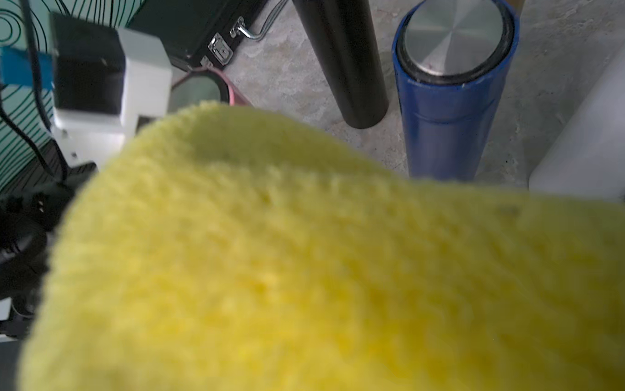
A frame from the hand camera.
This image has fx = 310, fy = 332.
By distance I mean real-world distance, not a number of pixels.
Distance between pixel <56, 134> and pixel <3, 66> please
4cm
How far is pixel <585, 116> to pixel <167, 95>?
27cm
How far away from the viewer does pixel <56, 134> sit?
16cm
Please report the distance between the lens and pixel <585, 116>.
21cm
how far apart pixel <92, 10> and pixel <441, 153>
64cm
